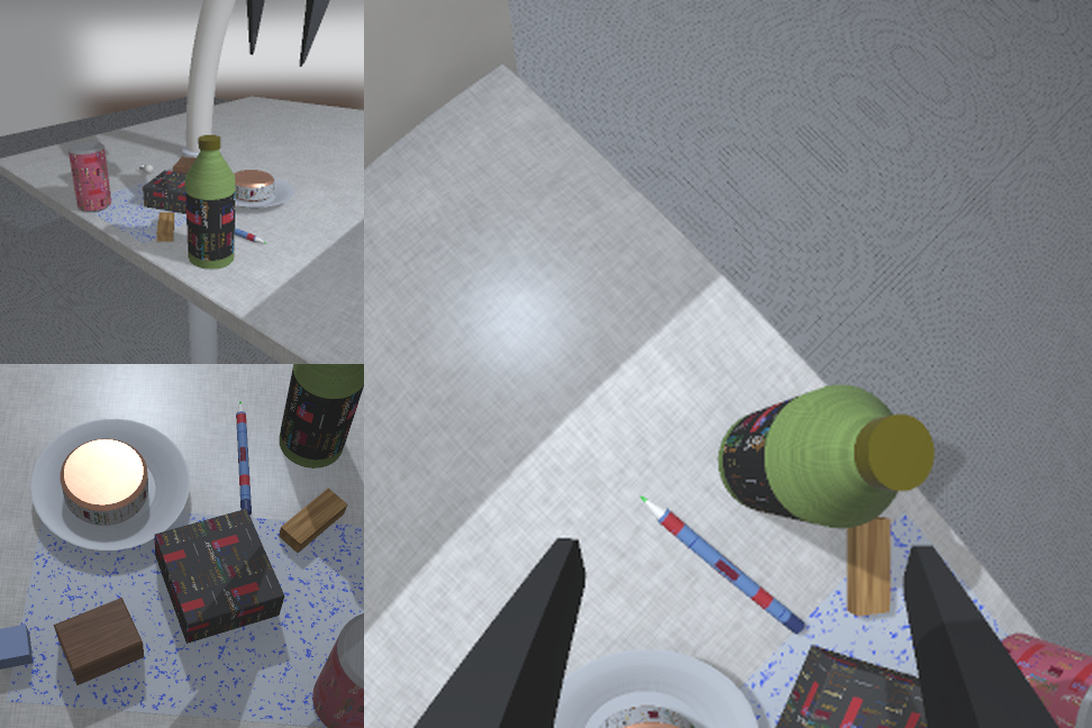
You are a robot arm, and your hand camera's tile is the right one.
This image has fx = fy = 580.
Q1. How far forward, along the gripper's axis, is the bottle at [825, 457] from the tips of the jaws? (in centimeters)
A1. 12.6 centimeters.

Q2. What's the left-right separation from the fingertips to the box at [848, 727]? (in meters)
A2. 0.071 meters to the right.

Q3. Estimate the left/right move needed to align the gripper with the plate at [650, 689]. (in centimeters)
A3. 6.4 centimeters to the left.

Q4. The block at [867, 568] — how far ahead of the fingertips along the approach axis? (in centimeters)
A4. 20.7 centimeters.

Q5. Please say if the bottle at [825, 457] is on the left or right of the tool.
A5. Right.

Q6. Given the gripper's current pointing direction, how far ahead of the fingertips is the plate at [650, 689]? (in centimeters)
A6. 13.9 centimeters.

